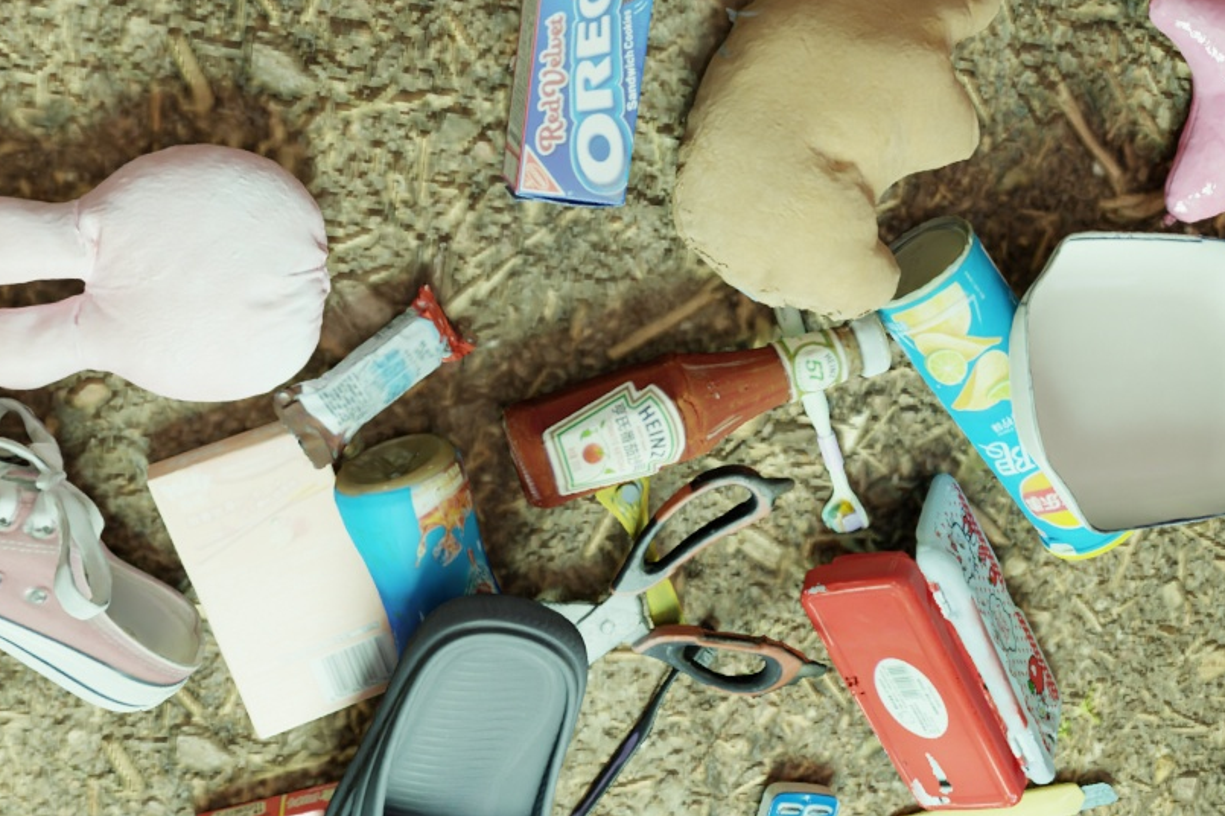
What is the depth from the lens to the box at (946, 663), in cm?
85.0
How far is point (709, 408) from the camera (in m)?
0.702
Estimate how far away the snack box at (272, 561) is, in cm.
71.4
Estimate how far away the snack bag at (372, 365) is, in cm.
68.7
